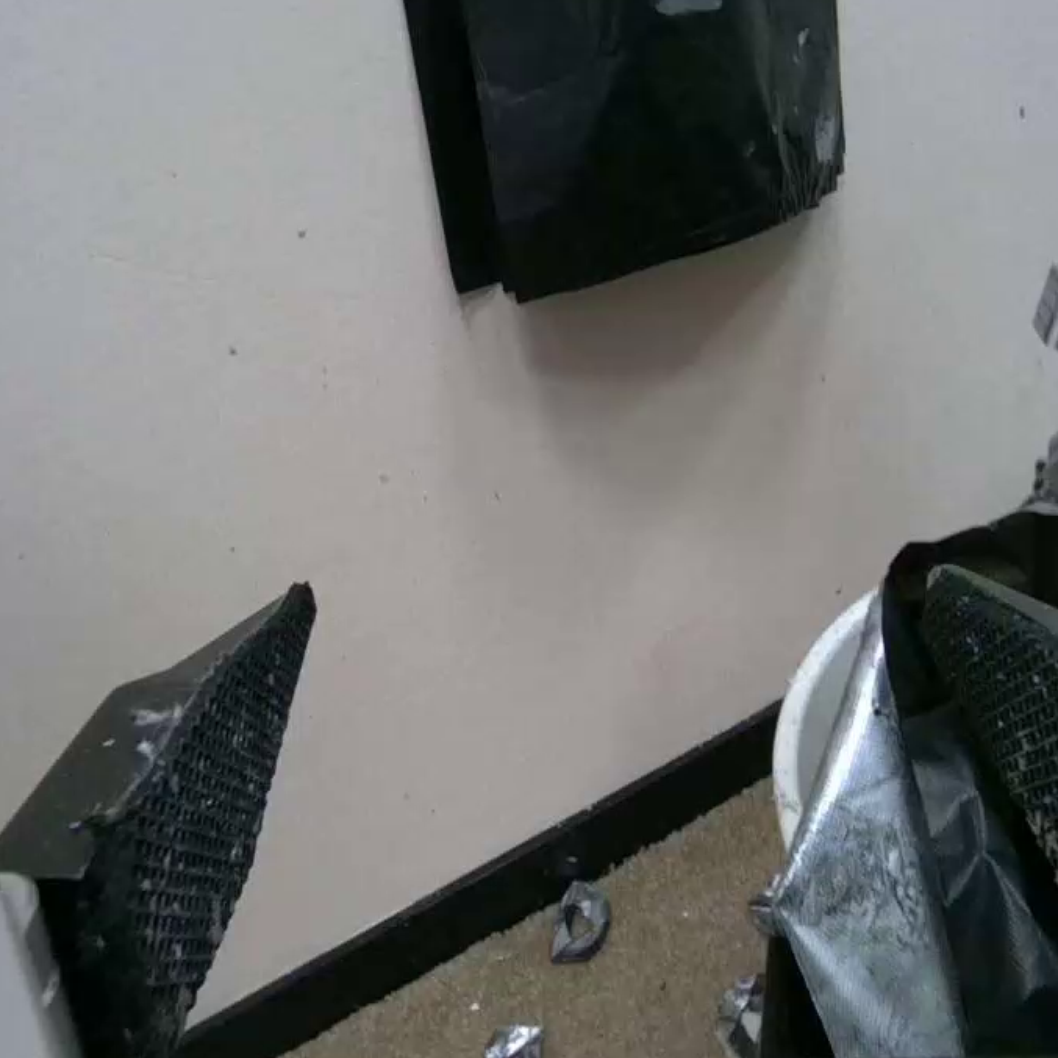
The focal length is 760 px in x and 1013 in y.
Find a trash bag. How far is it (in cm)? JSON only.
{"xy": [630, 116], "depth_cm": 46.8}
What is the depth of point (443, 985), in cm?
64.9
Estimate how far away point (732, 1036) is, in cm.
54.8
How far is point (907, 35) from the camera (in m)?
0.580
